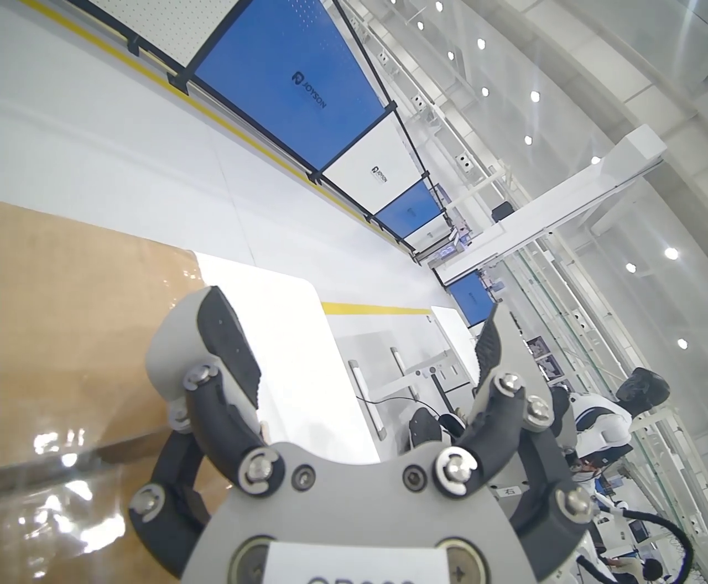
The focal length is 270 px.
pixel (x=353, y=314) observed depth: 226 centimetres.
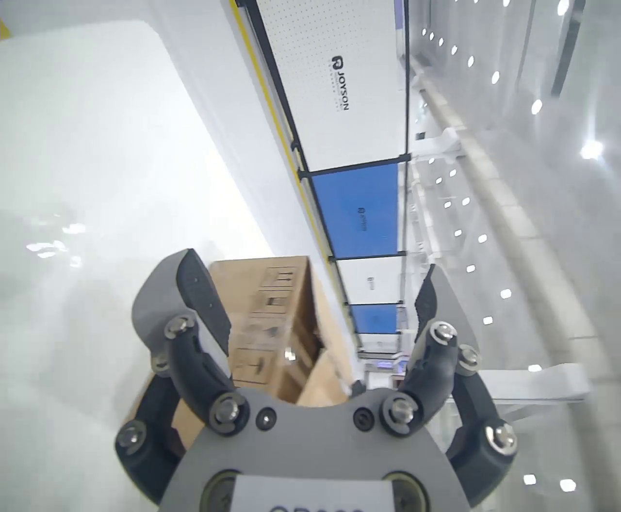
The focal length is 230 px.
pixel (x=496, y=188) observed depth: 743 centimetres.
